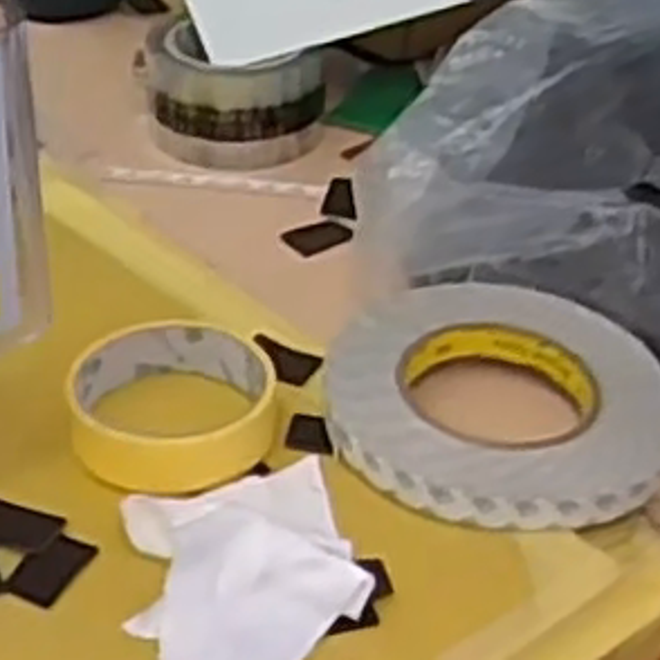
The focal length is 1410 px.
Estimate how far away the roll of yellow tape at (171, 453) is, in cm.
58.6
